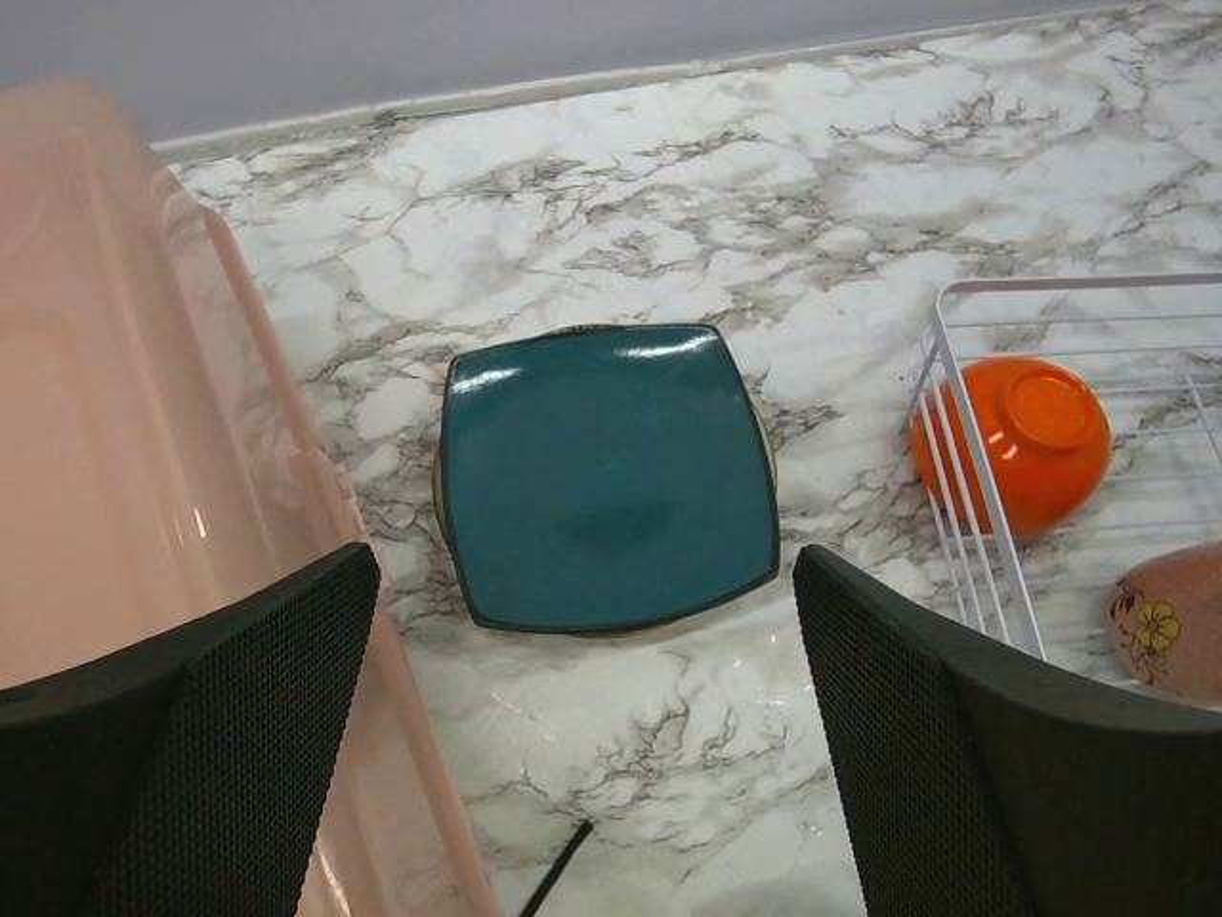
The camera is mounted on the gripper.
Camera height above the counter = 43.5 cm
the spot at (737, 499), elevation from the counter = 4.0 cm
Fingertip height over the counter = 29.0 cm
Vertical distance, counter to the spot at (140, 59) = 5.7 cm
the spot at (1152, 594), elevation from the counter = 5.8 cm
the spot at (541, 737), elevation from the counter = 0.0 cm
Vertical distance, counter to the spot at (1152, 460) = 0.0 cm
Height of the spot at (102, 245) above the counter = 21.1 cm
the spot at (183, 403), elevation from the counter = 20.4 cm
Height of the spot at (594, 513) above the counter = 3.4 cm
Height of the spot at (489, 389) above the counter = 4.2 cm
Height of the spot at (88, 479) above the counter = 21.0 cm
